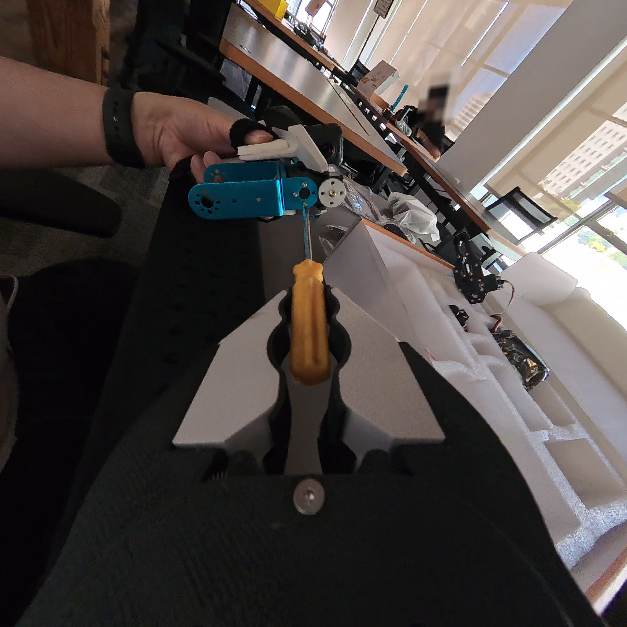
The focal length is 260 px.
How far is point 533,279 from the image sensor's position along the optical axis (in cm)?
49.4

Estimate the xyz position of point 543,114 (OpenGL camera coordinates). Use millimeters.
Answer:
(2721, 2351, -3107)

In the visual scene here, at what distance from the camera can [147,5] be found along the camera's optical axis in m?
0.908

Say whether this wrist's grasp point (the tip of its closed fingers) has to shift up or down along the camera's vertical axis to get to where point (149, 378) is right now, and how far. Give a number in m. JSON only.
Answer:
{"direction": "down", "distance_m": 0.052}

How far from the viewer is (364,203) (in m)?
0.657

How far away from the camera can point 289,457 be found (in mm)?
190

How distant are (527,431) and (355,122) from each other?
1.271 m

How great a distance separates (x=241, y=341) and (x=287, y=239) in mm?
297

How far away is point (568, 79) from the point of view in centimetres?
295.8

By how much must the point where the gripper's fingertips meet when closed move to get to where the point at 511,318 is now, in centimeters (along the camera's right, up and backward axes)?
(31.3, -2.1, -26.2)

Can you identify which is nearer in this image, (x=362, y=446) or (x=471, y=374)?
(x=362, y=446)

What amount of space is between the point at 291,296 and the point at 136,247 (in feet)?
3.878

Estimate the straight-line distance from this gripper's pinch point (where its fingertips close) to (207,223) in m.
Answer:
0.174

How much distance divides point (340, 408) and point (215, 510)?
3.6 cm

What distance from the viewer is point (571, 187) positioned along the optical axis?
2969mm

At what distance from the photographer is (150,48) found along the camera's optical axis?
1017 millimetres

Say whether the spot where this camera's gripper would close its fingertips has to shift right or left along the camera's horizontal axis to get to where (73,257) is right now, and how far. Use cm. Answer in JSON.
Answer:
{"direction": "left", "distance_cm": 81.5}

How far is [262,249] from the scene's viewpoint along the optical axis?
32.5 cm

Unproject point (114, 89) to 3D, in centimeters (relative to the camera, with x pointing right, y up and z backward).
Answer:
(-17.6, 19.9, -23.3)

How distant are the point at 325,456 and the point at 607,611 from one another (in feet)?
0.842

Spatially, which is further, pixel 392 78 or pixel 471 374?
pixel 392 78

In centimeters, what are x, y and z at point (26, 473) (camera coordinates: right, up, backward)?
(-18.0, -10.0, -16.5)

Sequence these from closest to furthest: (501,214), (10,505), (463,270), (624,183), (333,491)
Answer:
(333,491)
(10,505)
(463,270)
(501,214)
(624,183)

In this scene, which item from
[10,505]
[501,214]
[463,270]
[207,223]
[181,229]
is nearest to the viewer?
[10,505]

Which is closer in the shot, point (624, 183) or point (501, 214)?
point (501, 214)

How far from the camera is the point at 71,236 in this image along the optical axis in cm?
93.2

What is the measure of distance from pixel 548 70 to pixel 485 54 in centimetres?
134.2
